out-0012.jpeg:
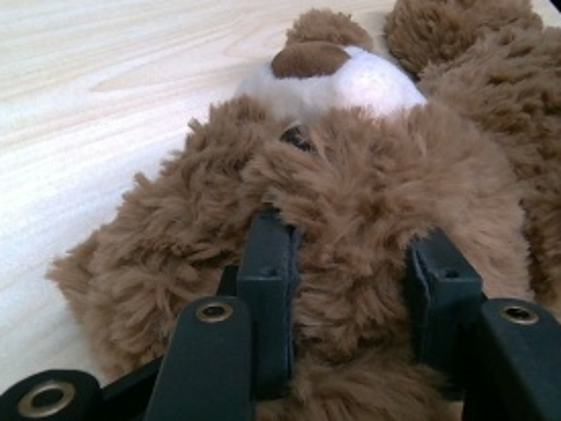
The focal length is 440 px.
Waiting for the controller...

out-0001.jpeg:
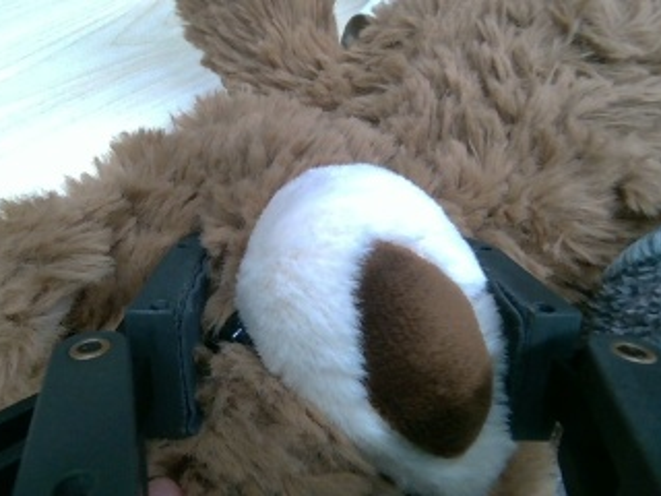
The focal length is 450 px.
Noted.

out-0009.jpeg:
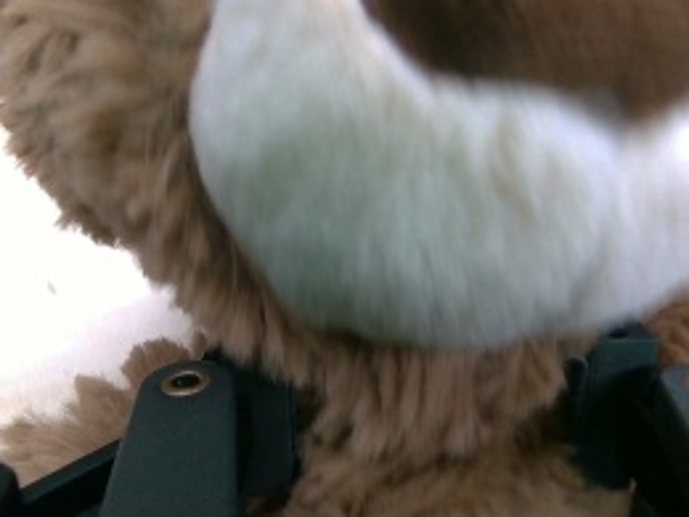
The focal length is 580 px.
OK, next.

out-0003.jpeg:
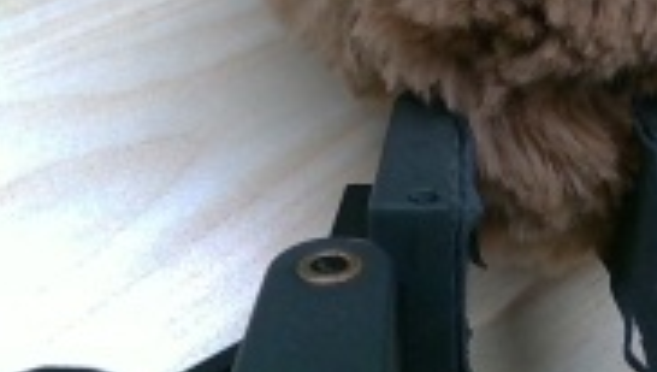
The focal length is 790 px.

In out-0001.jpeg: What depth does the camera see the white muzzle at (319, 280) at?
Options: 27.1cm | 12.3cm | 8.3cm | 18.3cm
8.3cm
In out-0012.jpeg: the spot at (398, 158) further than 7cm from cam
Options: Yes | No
Yes
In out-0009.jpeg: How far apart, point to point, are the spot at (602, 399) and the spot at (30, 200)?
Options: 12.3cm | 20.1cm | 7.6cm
20.1cm
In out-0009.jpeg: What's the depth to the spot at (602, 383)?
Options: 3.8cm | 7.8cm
7.8cm
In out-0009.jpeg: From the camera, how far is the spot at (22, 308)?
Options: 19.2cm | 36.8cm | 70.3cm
19.2cm
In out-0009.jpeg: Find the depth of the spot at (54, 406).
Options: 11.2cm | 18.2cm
18.2cm
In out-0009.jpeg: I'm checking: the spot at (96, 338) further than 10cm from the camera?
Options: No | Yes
Yes
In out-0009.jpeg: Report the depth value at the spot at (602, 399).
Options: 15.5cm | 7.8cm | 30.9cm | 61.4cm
7.8cm
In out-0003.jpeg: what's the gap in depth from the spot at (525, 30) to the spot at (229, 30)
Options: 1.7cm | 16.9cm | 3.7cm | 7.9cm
7.9cm
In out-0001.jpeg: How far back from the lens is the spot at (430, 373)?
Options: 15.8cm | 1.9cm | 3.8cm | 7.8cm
7.8cm
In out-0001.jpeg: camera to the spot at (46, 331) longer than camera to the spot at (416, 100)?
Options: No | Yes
No
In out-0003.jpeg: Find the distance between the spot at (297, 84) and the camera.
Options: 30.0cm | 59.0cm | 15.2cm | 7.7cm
15.2cm
